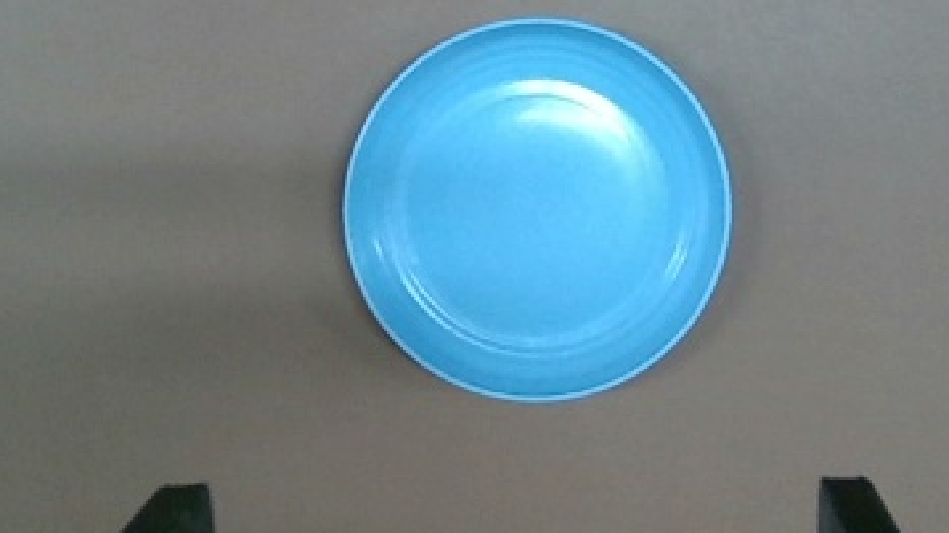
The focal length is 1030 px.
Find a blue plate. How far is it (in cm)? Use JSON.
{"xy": [542, 210], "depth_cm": 54.1}
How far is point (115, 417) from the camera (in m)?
0.543
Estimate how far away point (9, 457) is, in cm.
54.2
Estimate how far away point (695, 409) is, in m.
0.555
